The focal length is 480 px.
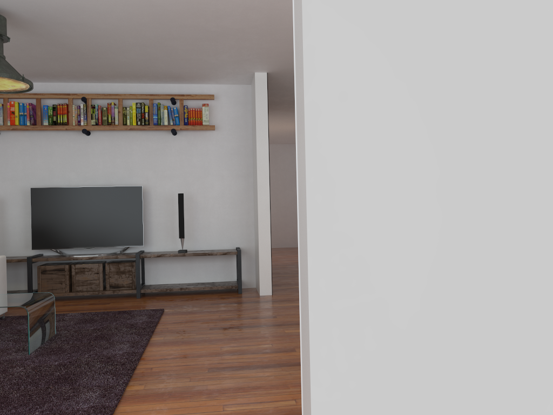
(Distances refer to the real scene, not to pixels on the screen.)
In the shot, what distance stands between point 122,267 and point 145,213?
71 cm

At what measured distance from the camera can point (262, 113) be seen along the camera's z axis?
5390 mm

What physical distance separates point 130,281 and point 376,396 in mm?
4876

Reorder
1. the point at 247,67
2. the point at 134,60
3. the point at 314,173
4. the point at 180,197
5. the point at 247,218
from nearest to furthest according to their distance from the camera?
the point at 314,173 < the point at 134,60 < the point at 247,67 < the point at 180,197 < the point at 247,218

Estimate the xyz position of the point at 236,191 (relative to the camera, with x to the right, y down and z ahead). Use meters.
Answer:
(-0.49, -0.20, 5.89)

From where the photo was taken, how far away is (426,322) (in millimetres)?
970

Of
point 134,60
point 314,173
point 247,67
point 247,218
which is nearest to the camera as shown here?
point 314,173

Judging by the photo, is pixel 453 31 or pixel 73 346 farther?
pixel 73 346

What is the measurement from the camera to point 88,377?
2.80 metres

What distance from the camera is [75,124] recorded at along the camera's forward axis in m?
5.49

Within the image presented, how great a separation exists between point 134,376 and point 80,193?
319 centimetres

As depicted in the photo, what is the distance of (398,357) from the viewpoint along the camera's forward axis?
3.16 ft

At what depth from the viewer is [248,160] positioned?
591cm

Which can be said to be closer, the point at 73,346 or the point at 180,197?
the point at 73,346

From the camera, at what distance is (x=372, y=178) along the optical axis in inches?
37.6

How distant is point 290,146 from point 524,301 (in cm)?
1076

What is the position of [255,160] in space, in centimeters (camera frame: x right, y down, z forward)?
(-24, -54, 552)

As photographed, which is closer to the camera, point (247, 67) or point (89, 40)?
point (89, 40)

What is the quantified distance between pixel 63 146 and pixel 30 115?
48 cm

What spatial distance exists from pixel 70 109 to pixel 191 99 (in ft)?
4.55

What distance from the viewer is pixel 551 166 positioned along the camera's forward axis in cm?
101

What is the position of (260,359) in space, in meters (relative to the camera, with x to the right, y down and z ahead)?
(-0.11, 0.99, 3.12)

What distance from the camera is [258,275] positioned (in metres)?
5.51
